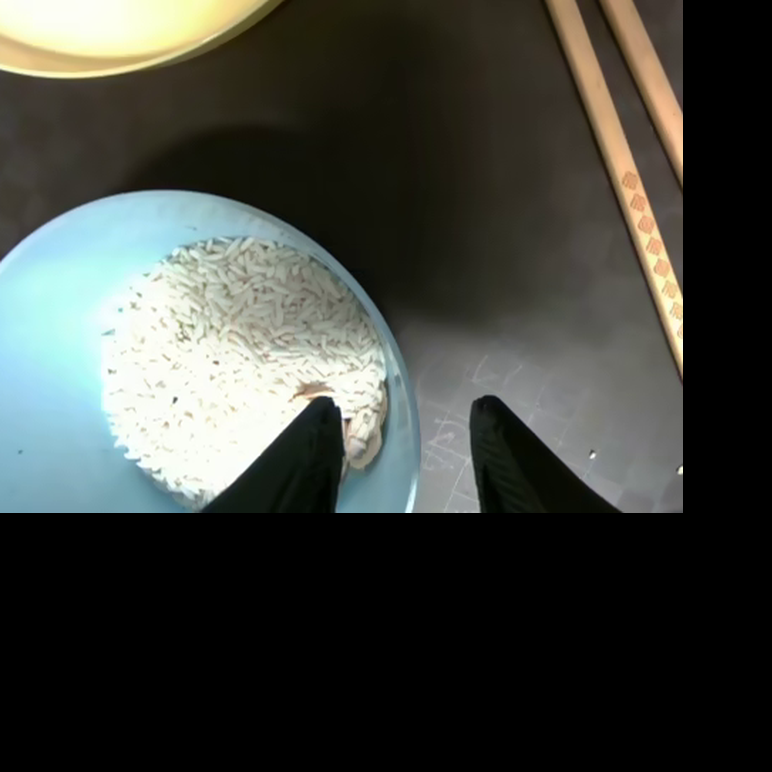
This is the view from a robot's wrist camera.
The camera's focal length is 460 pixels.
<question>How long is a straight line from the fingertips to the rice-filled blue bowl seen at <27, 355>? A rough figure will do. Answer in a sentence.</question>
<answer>Measured from the fingertips, the rice-filled blue bowl seen at <27, 355> is 11 cm away.</answer>
